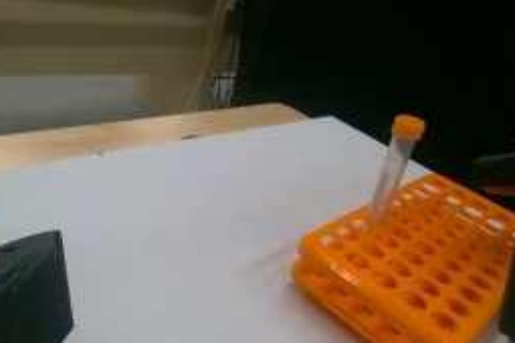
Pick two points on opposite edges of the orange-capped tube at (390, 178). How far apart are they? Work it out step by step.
Actual span: about 8.5 cm
Edges: (376, 222), (412, 115)
Apparent span = sqrt((412 - 376)^2 + (222 - 115)^2) = 113 px
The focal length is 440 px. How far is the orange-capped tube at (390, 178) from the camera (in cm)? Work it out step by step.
Depth = focal length * actual span / apparent span = 440 * 8.5 / 113 = 33.1 cm
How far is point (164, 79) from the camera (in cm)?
204.9
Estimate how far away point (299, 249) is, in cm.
31.0
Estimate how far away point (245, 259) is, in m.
0.356
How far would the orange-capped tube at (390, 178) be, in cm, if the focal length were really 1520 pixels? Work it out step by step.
Depth = focal length * actual span / apparent span = 1520 * 8.5 / 113 = 114.3 cm
